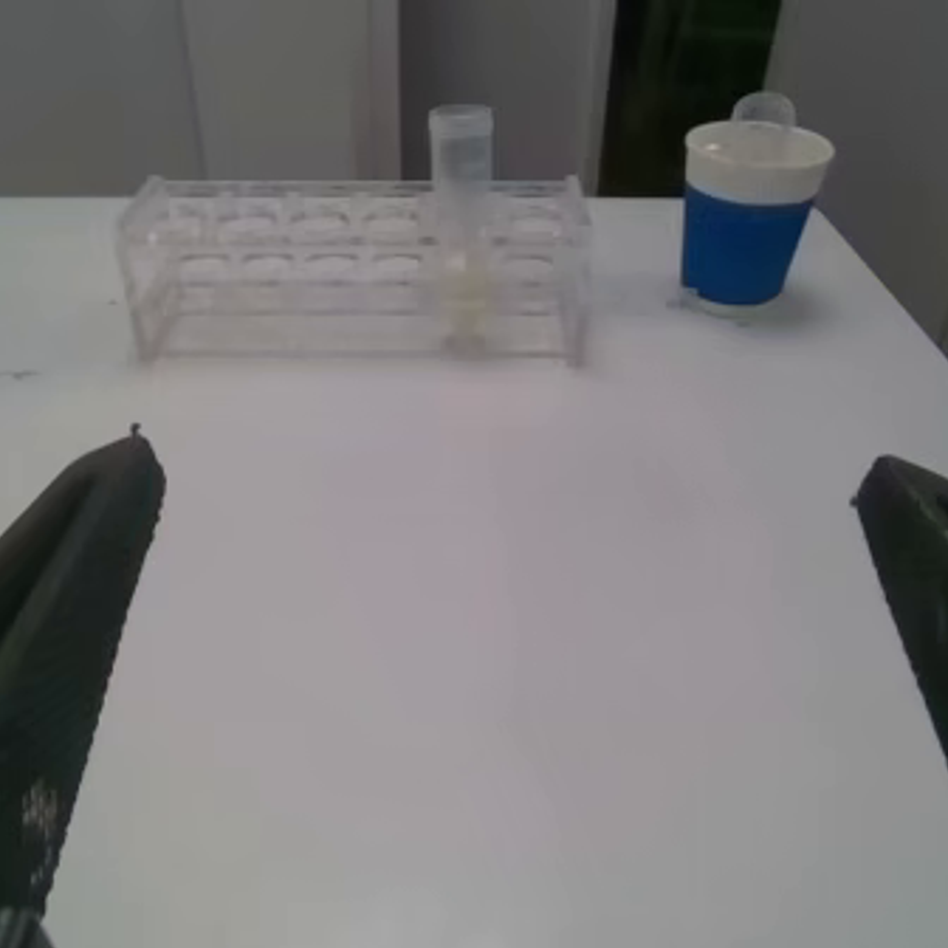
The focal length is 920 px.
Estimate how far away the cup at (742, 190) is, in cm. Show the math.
Actual size ≈ 11.9 cm
Opposite edges: (699, 307), (777, 98)
Apparent size = √((777 − 699)² + (307 − 98)²) = 223 px
Depth = focal length × actual size ÷ apparent size = 920 × 11.9 ÷ 223 = 49.1 cm
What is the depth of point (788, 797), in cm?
28.4
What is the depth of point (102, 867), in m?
0.269
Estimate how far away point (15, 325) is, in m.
0.525
